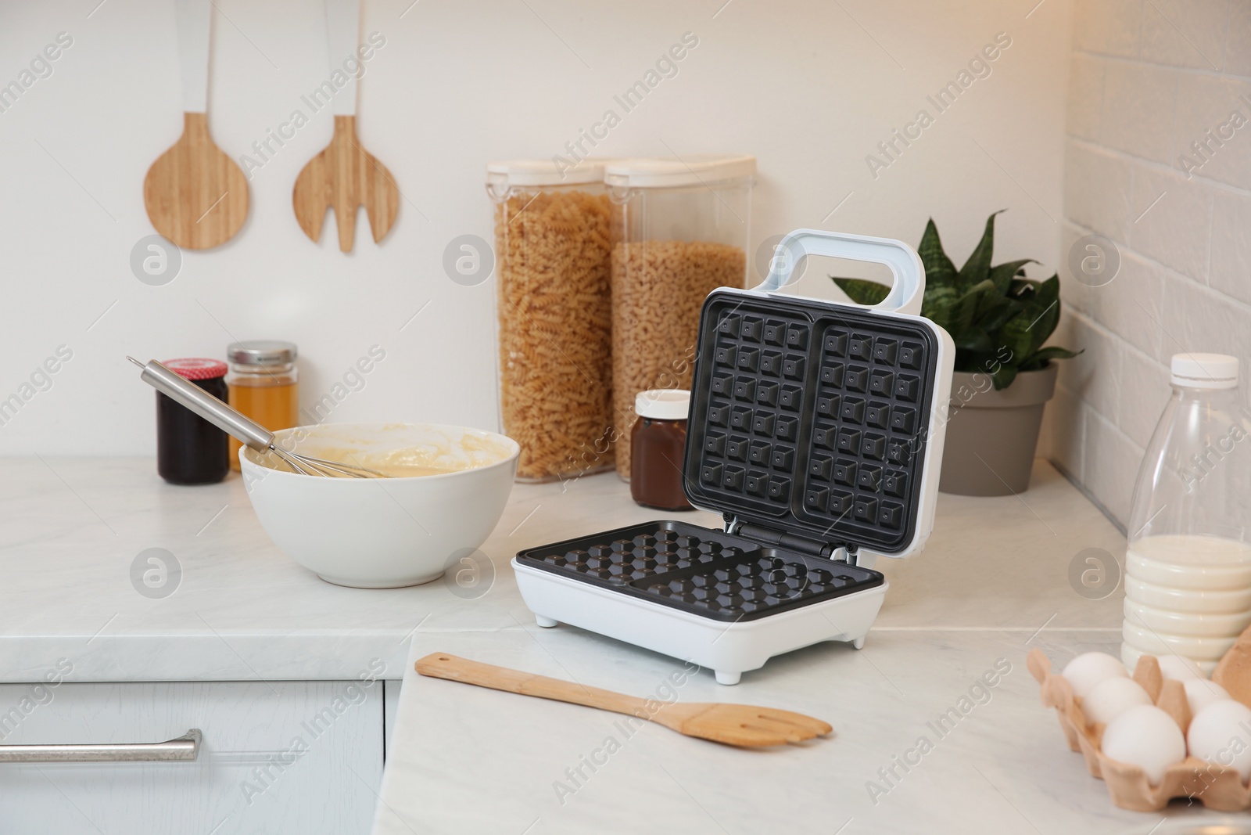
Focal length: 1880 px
Operator: Tell me the distance from the camera to the electric waffle maker at pixel (779, 477). Round it. Tell me briefly.
Robot: Roughly 1.3 m from the viewpoint.
Operator: Between the white ceramic bowl at pixel (385, 506) and the plastic food container at pixel (669, 267), what's closest to the camera? Answer in a sentence.
Robot: The white ceramic bowl sits closer.
Operator: Depth reading at the spot at pixel (572, 261)? Round it. Tell me briefly.
Robot: 1.6 m, roughly.
Operator: What is the distance between the camera and the honeycomb waffle plate at pixel (700, 571)? Round it. Answer in a sentence.
Robot: It's roughly 1.3 m from the lens.
Operator: How far are the white ceramic bowl at pixel (385, 506) and the honeycomb waffle plate at pixel (700, 571) from each other? Round it. Tell me briefly.
Robot: Roughly 0.2 m in a straight line.
Operator: Tell me how far into the scene the wooden spatula at pixel (629, 705) sits, measured from the camera. Round it. Tell me briefly.
Robot: Roughly 1.2 m.
